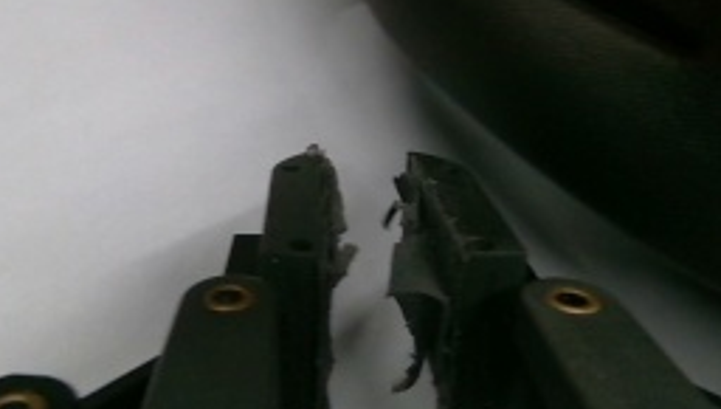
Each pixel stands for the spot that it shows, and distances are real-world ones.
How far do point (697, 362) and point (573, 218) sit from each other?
0.124ft

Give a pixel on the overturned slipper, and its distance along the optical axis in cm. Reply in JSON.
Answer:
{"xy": [680, 74], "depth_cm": 9.6}

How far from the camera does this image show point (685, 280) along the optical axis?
14.1 cm

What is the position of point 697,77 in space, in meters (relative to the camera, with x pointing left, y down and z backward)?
(-0.051, -0.019, -0.095)

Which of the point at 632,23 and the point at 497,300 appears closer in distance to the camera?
the point at 497,300

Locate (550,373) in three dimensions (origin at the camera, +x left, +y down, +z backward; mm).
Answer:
(-19, 17, -65)

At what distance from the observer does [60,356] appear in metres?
0.117

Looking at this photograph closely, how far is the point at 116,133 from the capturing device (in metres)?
0.144

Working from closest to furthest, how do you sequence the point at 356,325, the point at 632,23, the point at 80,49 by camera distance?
the point at 632,23 < the point at 356,325 < the point at 80,49

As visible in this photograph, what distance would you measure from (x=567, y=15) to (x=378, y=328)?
2.73 inches

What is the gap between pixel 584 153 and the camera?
105mm

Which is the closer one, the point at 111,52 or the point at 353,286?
the point at 353,286

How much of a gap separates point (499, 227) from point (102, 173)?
0.315 feet

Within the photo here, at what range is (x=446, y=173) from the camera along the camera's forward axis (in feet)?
0.326

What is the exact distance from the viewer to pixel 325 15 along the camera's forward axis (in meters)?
0.171

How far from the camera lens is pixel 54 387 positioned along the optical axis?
0.060m

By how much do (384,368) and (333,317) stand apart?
0.57 inches

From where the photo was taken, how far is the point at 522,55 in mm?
106
